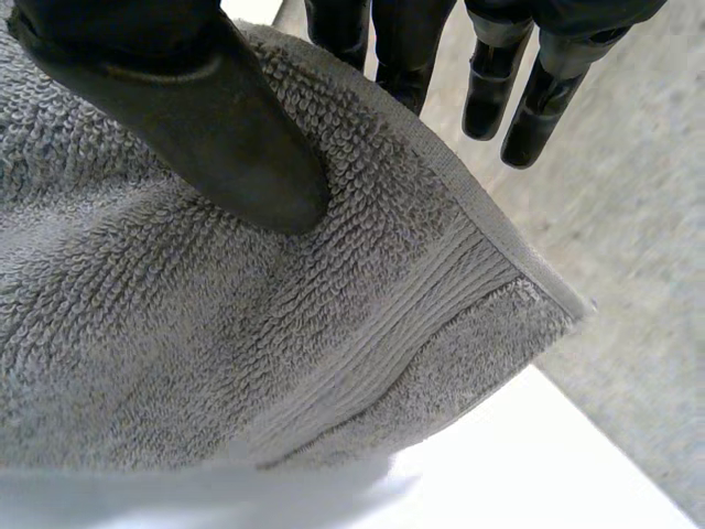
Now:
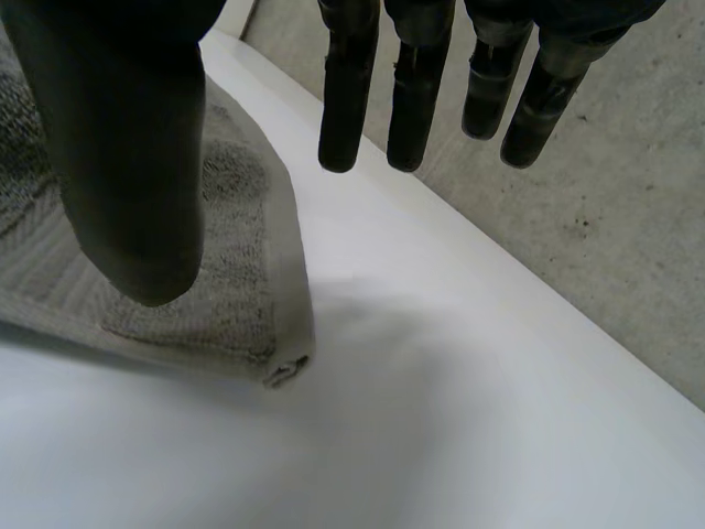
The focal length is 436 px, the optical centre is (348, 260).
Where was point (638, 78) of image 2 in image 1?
[624, 212]
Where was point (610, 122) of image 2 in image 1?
[599, 245]
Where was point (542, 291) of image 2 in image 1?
[537, 382]
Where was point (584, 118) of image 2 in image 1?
[578, 236]
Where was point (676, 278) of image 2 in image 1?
[644, 381]
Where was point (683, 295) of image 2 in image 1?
[648, 396]
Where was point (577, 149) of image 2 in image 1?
[570, 261]
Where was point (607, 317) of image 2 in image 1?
[587, 404]
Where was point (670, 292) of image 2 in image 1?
[638, 392]
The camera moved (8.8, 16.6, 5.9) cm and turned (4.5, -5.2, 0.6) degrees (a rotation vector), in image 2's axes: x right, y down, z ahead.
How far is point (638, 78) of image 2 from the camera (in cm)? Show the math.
In image 1: (624, 212)
Lens distortion: small
With the camera's turn undone = (624, 212) rotated by (-4.5, 5.2, -0.6) degrees = (681, 241)
Shift in y = 241 - 78 = 163 px
Pixels from centre = 241 - 260 = -19 px
Depth = (focal length * move down - pixels from centre * move ahead) / shift = (436 * 16.6 - (-19) * 5.9) / 163 = (7237.6 - (-112.1)) / 163 = 7349.7 / 163 = 45.1 cm
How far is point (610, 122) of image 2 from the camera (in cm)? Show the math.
In image 1: (599, 245)
Lens distortion: small
With the camera's turn undone = (599, 245) rotated by (-4.5, 5.2, -0.6) degrees = (655, 276)
Shift in y = 276 - 122 = 154 px
Pixels from centre = 276 - 260 = 16 px
Depth = (focal length * move down - pixels from centre * move ahead) / shift = (436 * 16.6 - 16 * 5.9) / 154 = (7237.6 - 94.4) / 154 = 7143.2 / 154 = 46.4 cm
